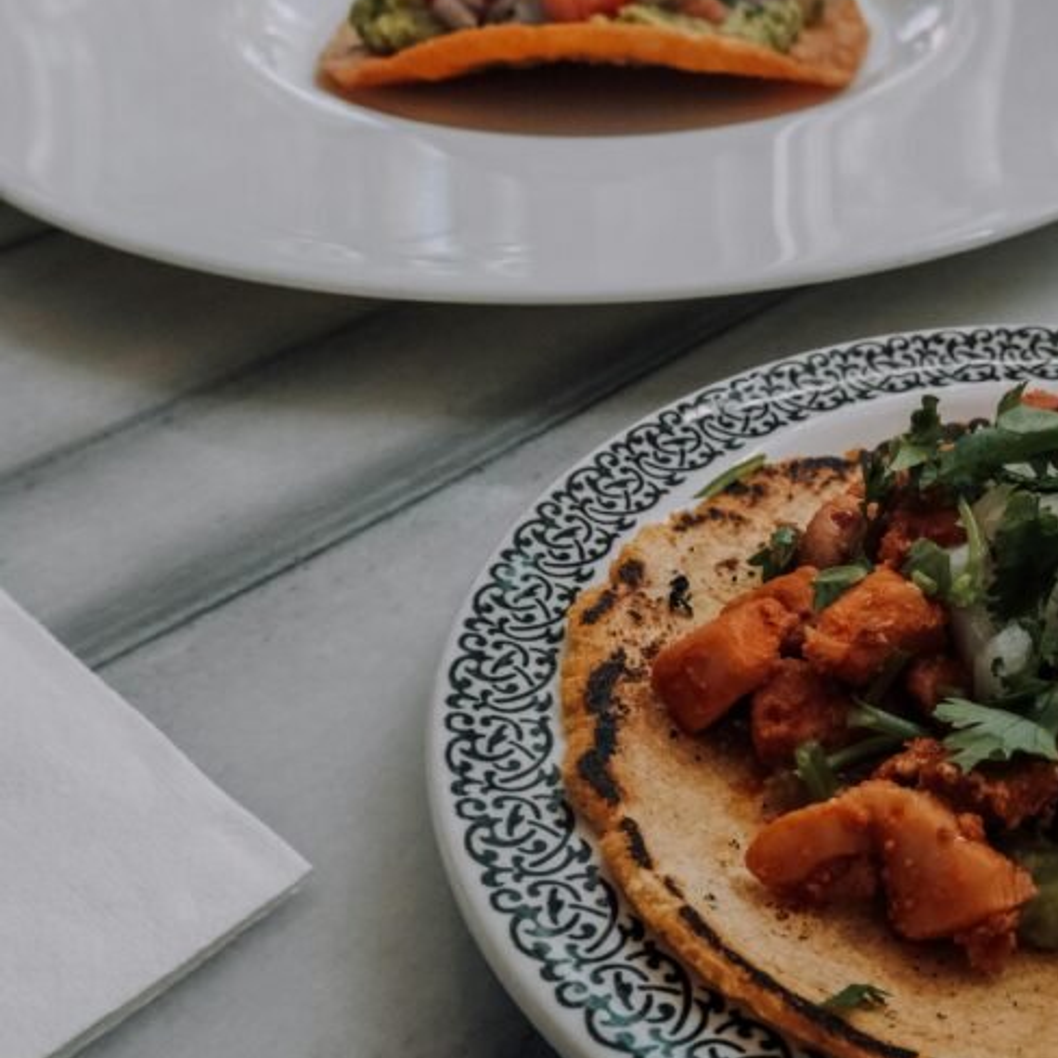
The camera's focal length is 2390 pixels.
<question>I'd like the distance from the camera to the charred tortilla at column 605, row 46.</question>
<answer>approximately 67.0 centimeters</answer>
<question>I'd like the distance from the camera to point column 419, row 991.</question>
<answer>approximately 42.4 centimeters</answer>
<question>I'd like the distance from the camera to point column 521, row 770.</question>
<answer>approximately 42.5 centimeters</answer>
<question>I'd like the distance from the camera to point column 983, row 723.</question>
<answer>approximately 42.6 centimeters</answer>
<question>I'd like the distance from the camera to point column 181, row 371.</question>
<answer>approximately 55.5 centimeters</answer>
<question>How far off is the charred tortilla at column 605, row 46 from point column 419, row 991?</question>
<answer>approximately 31.9 centimeters</answer>
